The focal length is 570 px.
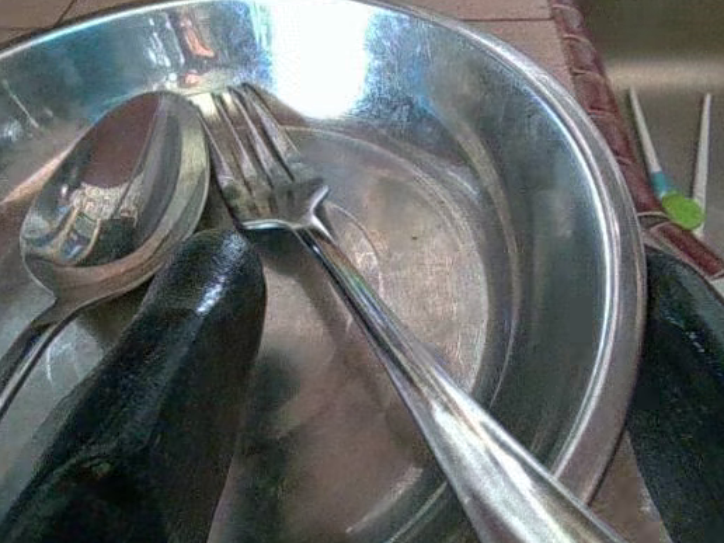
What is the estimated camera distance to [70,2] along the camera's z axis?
0.781 feet

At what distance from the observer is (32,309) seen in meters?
0.136

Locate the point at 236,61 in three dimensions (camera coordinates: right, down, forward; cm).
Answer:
(-3.6, -6.0, 16.2)

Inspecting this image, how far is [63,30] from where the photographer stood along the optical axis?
15.7 centimetres

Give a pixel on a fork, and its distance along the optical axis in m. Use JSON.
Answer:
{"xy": [257, 156], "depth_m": 0.151}

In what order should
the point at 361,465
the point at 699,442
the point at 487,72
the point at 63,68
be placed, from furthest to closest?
the point at 63,68
the point at 487,72
the point at 361,465
the point at 699,442

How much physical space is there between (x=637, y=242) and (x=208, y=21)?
0.424 feet

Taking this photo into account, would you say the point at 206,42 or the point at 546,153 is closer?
the point at 546,153

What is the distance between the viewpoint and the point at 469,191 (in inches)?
5.43

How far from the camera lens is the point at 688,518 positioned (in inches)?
2.85

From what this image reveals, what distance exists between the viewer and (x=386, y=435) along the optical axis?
110mm

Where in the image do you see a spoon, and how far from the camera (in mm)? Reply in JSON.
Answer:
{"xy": [117, 183], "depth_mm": 145}

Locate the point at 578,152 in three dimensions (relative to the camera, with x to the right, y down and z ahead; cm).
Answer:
(4.4, -2.4, 11.0)

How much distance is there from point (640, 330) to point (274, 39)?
0.126 meters

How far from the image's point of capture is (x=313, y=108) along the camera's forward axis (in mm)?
162

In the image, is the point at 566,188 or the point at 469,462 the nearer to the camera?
the point at 469,462

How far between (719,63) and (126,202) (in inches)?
15.86

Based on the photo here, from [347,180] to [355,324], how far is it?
4.6cm

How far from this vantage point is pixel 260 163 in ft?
0.494
